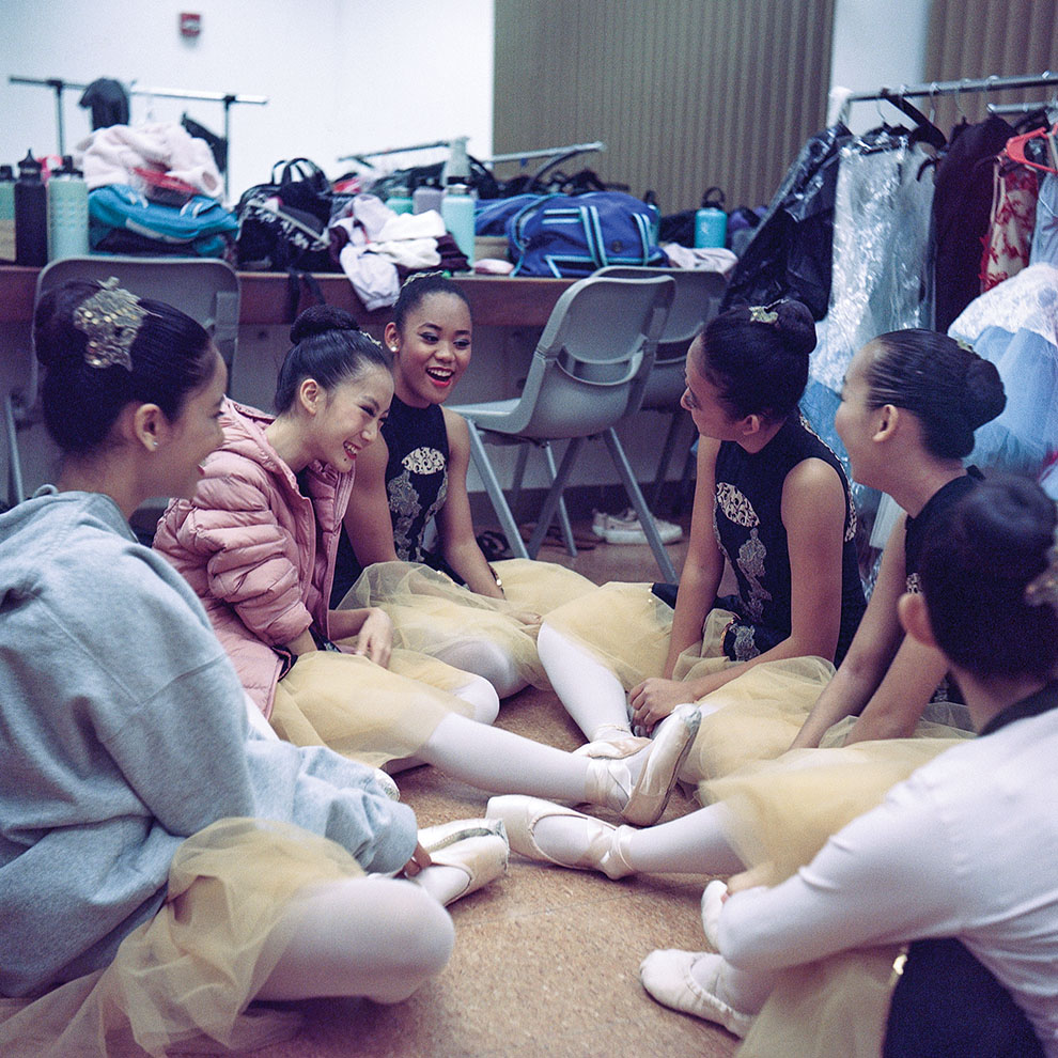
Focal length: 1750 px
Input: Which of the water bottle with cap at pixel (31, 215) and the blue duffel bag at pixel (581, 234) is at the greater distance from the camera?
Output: The blue duffel bag
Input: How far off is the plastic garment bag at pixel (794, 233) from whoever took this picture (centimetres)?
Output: 431 cm
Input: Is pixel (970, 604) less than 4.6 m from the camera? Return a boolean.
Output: True
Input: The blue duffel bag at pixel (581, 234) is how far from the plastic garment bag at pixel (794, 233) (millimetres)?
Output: 656 mm
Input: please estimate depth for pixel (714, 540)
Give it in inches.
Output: 131 in
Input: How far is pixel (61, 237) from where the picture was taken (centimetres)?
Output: 410 cm
